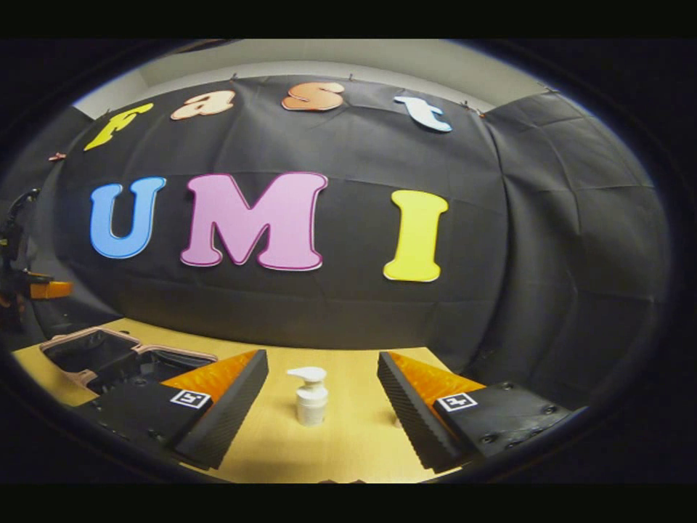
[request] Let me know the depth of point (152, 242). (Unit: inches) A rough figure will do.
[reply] ~19 inches
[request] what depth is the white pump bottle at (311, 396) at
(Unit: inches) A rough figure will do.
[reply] ~11 inches
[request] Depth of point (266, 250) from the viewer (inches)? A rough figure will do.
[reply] ~21 inches
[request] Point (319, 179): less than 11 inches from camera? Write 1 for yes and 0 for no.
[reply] 0
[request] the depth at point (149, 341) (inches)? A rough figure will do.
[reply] ~18 inches
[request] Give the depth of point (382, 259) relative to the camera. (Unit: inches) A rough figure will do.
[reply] ~23 inches
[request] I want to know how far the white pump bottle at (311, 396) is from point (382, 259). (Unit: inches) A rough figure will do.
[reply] ~16 inches
